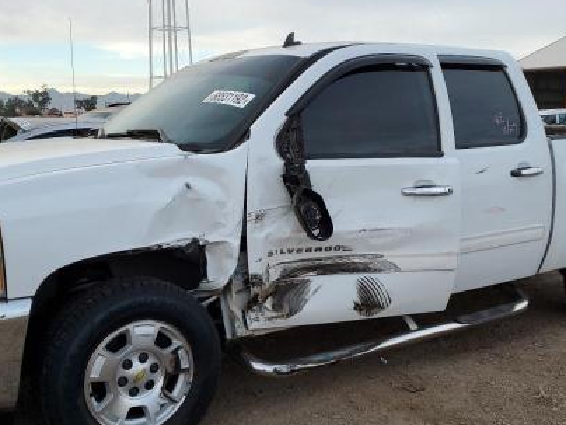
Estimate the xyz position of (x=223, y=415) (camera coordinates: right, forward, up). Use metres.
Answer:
(-0.31, 3.69, -1.06)

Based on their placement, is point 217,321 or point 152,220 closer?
point 152,220

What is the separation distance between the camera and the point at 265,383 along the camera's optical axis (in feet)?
13.5

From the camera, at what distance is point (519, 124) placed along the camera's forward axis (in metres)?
4.61

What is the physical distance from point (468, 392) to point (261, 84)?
2.05 metres

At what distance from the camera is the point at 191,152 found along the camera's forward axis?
3342 mm

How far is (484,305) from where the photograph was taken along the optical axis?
5601mm

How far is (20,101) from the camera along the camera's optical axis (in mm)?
43922

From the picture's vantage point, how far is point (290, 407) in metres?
3.80

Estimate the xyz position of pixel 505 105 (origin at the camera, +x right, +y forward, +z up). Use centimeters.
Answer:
(139, 458, 66)

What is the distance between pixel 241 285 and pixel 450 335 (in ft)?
6.91

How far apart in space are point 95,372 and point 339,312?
130 cm

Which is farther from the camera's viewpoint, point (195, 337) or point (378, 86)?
point (378, 86)

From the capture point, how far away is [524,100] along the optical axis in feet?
15.4

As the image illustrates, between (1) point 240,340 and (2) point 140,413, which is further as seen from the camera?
(1) point 240,340

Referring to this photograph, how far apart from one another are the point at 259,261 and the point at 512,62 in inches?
95.4

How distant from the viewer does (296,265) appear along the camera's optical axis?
3.54m

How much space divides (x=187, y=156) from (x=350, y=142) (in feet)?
3.08

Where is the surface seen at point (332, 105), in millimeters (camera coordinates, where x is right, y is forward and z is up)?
(255, 3744, 546)

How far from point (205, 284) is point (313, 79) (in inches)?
45.8

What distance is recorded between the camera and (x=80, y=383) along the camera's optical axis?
2934 mm
